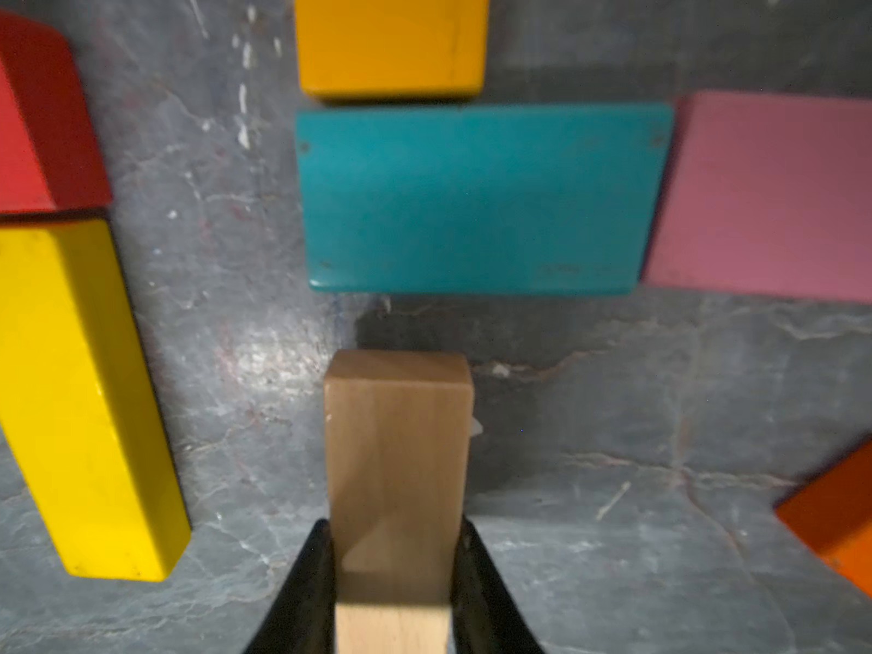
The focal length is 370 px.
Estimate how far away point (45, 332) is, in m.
0.077
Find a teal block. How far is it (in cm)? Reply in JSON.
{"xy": [479, 199], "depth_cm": 6.2}
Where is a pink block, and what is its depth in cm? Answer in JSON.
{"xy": [803, 199], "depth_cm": 6.0}
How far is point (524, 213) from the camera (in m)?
0.063
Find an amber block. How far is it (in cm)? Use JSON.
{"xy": [388, 46], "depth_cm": 5.6}
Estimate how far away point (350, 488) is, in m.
0.079
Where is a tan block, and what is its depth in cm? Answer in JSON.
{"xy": [397, 430], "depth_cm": 7.5}
